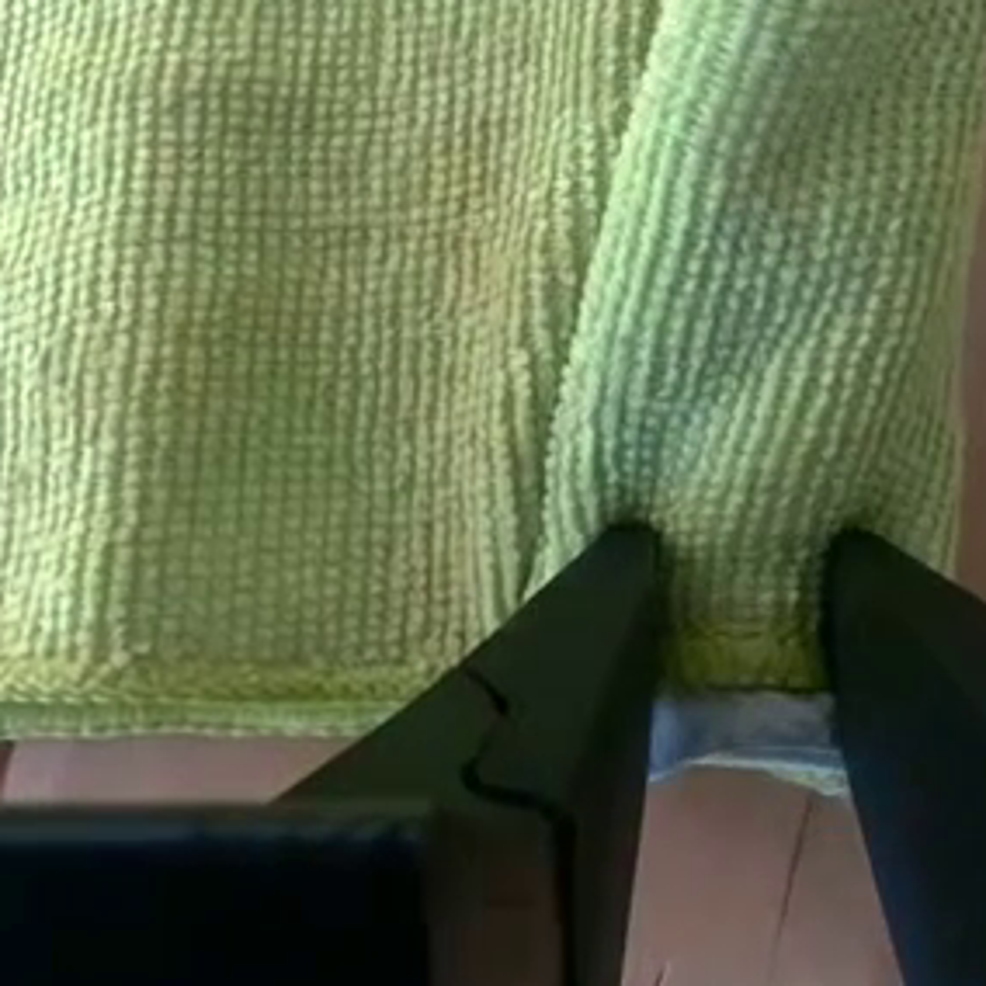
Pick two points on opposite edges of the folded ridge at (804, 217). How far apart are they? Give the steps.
Actual size ≈ 3.2 cm
Endpoints: (610, 199), (970, 233)
Size in the image = √((970 - 610)² + (233 - 199)²) = 362 px
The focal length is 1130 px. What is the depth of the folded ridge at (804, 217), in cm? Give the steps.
Distance from the camera = focal length × actual size / size in the image = 1130 × 3.2 / 362 = 10.0 cm
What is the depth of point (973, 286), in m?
0.11
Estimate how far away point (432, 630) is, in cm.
10.4
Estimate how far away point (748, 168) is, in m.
0.10
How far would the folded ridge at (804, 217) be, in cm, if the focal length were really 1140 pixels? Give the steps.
Distance from the camera = focal length × actual size / size in the image = 1140 × 3.2 / 362 = 10.1 cm
